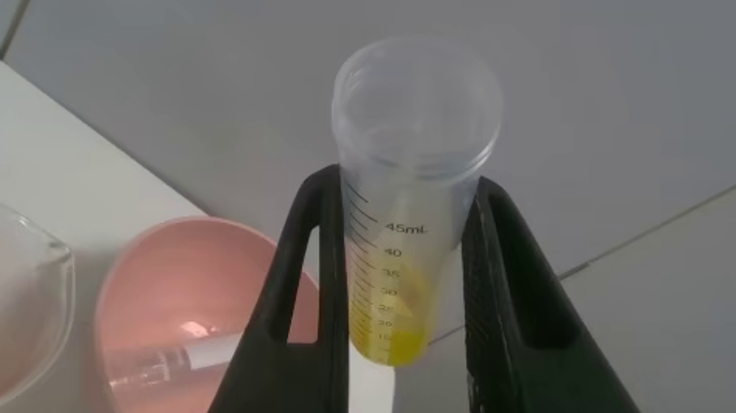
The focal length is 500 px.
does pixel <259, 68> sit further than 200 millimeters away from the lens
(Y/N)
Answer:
Y
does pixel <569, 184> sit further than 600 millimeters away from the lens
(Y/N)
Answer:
N
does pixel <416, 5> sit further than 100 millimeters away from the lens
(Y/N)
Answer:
Y
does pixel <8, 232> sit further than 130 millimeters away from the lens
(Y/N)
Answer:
Y
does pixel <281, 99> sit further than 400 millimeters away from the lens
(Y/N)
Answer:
N
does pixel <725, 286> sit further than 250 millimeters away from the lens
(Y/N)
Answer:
Y
